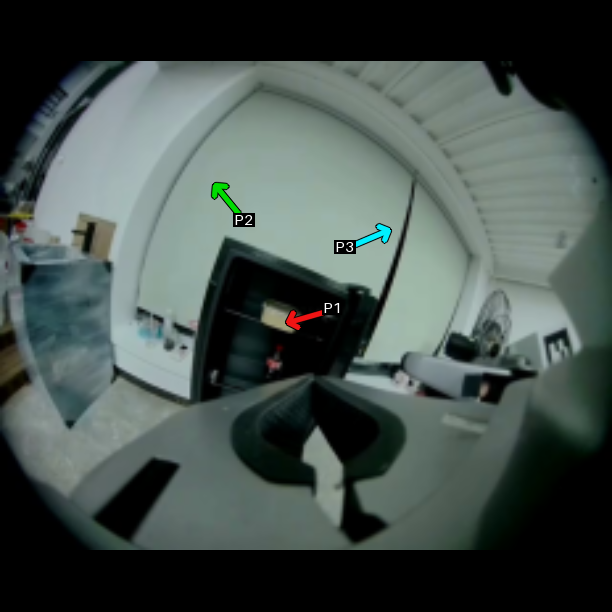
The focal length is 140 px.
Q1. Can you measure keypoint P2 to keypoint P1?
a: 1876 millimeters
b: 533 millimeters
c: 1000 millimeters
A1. c

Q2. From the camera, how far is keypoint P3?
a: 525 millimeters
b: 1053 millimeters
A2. b

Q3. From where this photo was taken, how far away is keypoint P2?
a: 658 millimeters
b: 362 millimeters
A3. a

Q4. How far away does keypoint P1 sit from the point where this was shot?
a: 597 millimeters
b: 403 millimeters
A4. b

